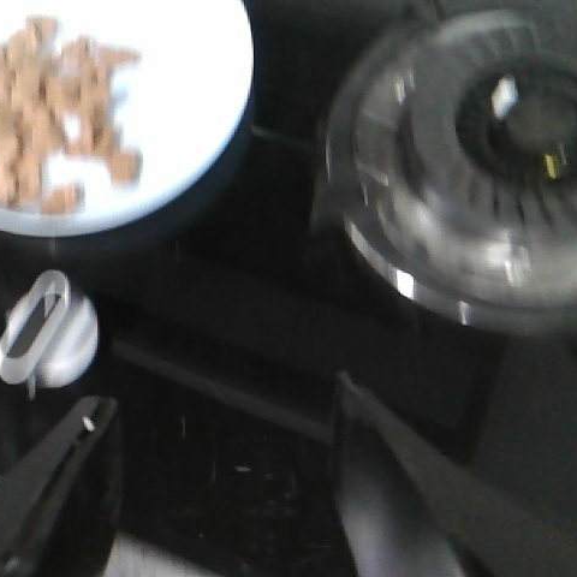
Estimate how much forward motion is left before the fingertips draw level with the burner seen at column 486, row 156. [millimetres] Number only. 173
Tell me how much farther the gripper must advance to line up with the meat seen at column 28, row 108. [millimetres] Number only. 226
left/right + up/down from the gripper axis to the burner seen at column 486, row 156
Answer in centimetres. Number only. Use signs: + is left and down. (-11.9, -2.6)
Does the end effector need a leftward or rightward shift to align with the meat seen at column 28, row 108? left
